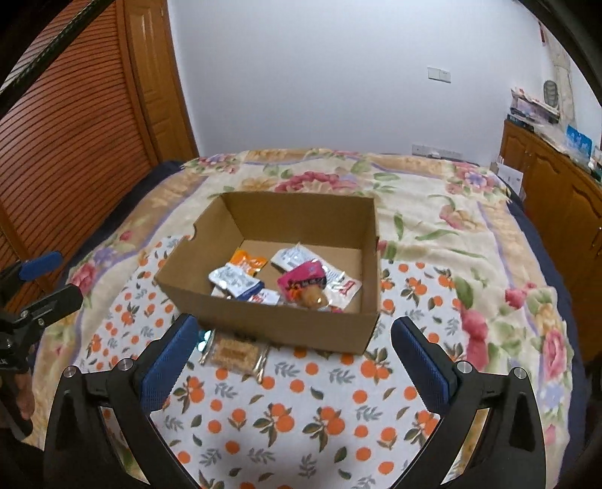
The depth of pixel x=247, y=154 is 38.1 inches.
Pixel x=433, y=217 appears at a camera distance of 22.2 inches.
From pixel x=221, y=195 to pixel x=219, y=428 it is 16.7 inches.
